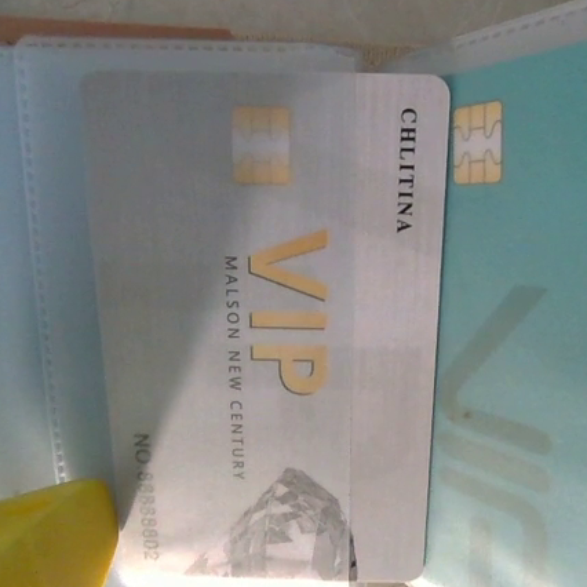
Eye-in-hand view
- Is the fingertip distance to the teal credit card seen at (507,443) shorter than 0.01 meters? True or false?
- false
